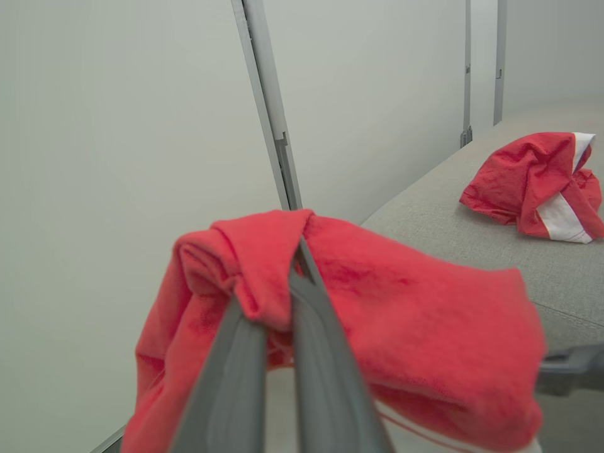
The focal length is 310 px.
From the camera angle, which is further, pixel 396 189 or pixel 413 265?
pixel 396 189

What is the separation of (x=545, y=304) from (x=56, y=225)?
2.280 feet

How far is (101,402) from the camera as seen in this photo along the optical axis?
0.582 meters

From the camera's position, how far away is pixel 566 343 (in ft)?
1.130

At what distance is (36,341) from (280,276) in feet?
2.045

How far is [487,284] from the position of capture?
91 mm

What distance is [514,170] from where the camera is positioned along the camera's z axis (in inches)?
16.75

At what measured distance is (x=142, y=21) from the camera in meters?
0.488

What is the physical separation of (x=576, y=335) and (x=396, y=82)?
0.925m

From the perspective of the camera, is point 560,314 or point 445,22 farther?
point 445,22

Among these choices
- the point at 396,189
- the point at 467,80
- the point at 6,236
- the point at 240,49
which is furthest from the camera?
the point at 467,80

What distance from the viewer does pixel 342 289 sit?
0.087 meters

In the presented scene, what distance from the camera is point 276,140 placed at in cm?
75.2

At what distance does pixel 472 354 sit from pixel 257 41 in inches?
28.93

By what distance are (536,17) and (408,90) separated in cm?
57.0

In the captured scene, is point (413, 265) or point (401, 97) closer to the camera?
point (413, 265)

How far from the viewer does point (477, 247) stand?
1.476 feet

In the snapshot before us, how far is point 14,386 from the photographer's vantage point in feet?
1.549

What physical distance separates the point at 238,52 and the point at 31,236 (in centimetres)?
51.0

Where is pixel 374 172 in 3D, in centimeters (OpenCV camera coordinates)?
(24.9, -18.9, 106.8)

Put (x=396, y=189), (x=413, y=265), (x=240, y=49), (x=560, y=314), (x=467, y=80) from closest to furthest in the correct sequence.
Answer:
(x=413, y=265), (x=560, y=314), (x=240, y=49), (x=396, y=189), (x=467, y=80)

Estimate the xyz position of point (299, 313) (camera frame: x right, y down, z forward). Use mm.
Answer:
(0, 19, 69)

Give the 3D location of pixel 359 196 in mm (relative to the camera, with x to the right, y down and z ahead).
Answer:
(195, -102, 1042)
